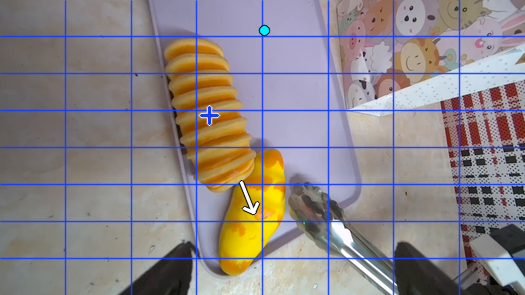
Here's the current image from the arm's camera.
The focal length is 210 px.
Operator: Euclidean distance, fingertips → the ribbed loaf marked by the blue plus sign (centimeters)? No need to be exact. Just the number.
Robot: 15
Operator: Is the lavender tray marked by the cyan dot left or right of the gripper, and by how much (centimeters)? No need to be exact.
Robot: 4 to the left
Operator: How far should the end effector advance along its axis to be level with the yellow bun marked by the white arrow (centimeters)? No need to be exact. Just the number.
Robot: 10
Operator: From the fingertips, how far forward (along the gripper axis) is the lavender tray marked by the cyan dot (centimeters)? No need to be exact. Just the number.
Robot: 28
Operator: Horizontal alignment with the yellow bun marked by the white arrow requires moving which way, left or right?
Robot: left
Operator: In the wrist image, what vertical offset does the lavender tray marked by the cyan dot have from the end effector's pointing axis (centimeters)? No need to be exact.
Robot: 8 up
